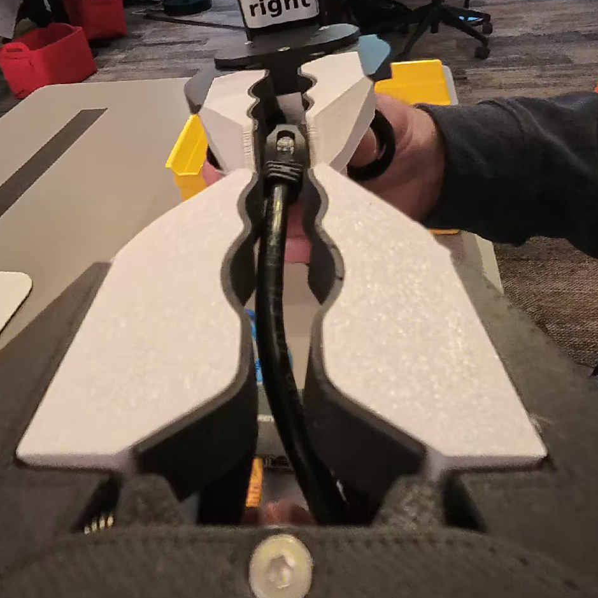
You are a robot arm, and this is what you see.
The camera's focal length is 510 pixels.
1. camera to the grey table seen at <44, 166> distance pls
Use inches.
Around 27.4 in
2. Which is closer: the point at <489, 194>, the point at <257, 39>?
The point at <257, 39>
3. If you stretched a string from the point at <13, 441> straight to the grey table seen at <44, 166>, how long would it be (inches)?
Around 29.1 in
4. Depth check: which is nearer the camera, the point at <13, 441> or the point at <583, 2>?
The point at <13, 441>
